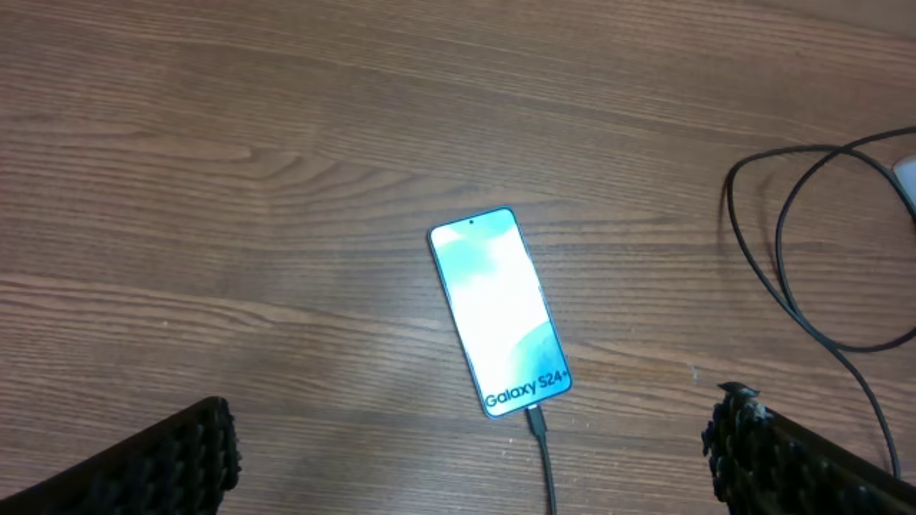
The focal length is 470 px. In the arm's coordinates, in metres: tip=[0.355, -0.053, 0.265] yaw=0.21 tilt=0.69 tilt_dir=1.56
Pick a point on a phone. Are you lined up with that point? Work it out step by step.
Phone: at (494, 293)
Going straight down, the gripper lands at: (392, 376)
Offset right in the image ≈ 0.077 m
Offset up in the image ≈ 0.065 m
Image right, in the arm's axes = (cos(yaw), sin(yaw)) = (cos(0.21), sin(0.21)) = (0.978, 0.208)
Image up, in the arm's axes = (-sin(yaw), cos(yaw)) = (-0.208, 0.978)
Move = offset right * image right + offset up * image up = 0.077 * (0.978, 0.208) + 0.065 * (-0.208, 0.978) = (0.062, 0.080) m
Target = tip + move = (0.355, -0.053) + (0.062, 0.080) = (0.417, 0.027) m
Length of the move = sqrt(0.062^2 + 0.080^2) = 0.101 m
Lined up (within 0.02 m)? 0.101 >= 0.02, so no
